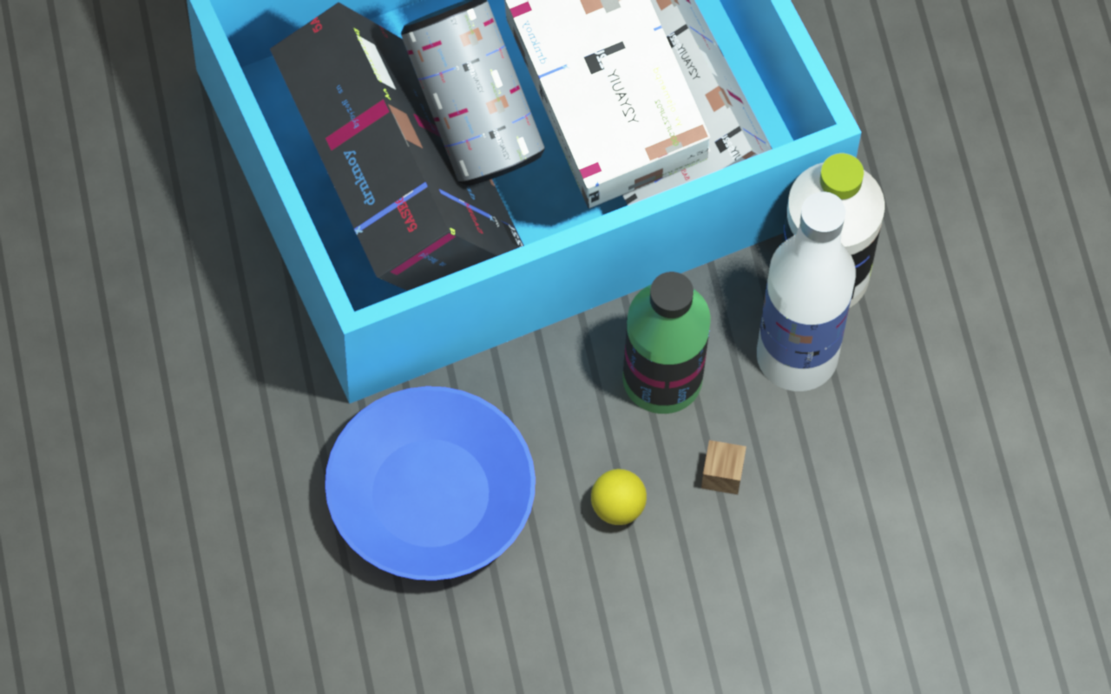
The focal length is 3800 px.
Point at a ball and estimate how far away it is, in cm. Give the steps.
Pixel: (618, 496)
Edges: (591, 497), (646, 497)
Size in the image = 646 - 591 = 55 px
Real size ≈ 3.9 cm
Depth = focal length * real size / size in the image = 3800 * 3.9 / 55 = 269.5 cm
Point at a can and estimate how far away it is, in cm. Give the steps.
Pixel: (472, 91)
Edges: (441, 10), (504, 174)
Size in the image = sqrt((504 - 441)^2 + (174 - 10)^2) = 176 px
Real size ≈ 12.4 cm
Depth = focal length * real size / size in the image = 3800 * 12.4 / 176 = 267.7 cm
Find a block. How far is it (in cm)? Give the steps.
Pixel: (723, 467)
Edges: (719, 491), (727, 443)
Size in the image = sqrt((727 - 719)^2 + (491 - 443)^2) = 49 px
Real size ≈ 3.5 cm
Depth = focal length * real size / size in the image = 3800 * 3.5 / 49 = 271.4 cm
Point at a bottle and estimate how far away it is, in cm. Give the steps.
Pixel: (807, 299)
Edges: (767, 283), (850, 299)
Size in the image = sqrt((850 - 767)^2 + (299 - 283)^2) = 85 px
Real size ≈ 5.8 cm
Depth = focal length * real size / size in the image = 3800 * 5.8 / 85 = 259.3 cm
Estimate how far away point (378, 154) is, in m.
2.67
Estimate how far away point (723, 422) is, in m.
2.75
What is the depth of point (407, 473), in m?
2.73
